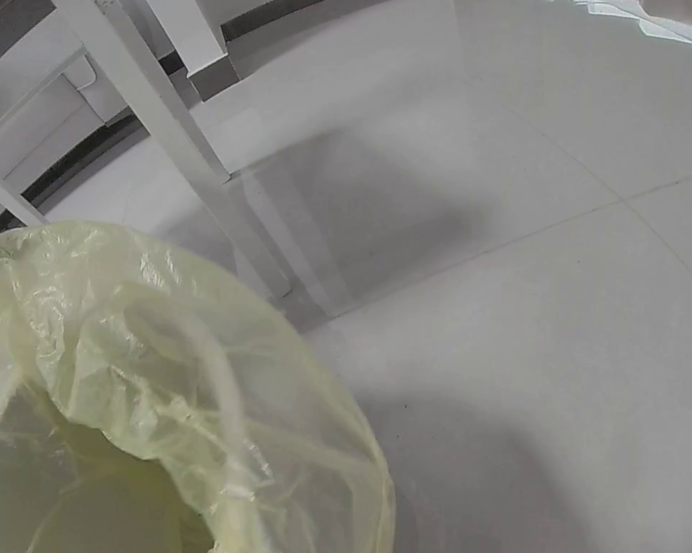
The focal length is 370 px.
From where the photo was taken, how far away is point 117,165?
1115 mm

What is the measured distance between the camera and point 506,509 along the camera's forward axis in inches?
10.28

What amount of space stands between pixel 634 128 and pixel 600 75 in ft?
0.69

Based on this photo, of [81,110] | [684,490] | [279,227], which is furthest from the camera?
[81,110]

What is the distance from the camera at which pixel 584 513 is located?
0.24m

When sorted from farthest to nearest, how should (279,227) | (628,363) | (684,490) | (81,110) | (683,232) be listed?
(81,110) → (279,227) → (683,232) → (628,363) → (684,490)

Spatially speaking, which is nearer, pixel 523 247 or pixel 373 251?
pixel 523 247

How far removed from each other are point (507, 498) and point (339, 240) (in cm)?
38.7

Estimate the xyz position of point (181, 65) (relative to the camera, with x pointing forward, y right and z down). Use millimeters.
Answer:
(1602, -726, -991)

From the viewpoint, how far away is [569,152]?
527 mm

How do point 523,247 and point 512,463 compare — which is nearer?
point 512,463

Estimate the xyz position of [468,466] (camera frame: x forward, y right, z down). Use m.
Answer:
(0.295, 0.113, 0.165)

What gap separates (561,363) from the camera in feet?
1.09

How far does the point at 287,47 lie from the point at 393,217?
1.07 meters

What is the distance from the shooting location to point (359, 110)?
2.532 ft

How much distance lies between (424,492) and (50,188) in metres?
1.70

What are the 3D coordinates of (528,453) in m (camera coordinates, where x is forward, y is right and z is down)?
(0.286, 0.165, 0.150)

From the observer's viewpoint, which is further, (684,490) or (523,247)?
(523,247)

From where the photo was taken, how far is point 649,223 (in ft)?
1.34

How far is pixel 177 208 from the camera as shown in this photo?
0.76 meters

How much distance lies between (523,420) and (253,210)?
53.0 centimetres

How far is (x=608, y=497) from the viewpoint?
23.9cm

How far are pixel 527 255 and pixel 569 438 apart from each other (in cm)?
22.0
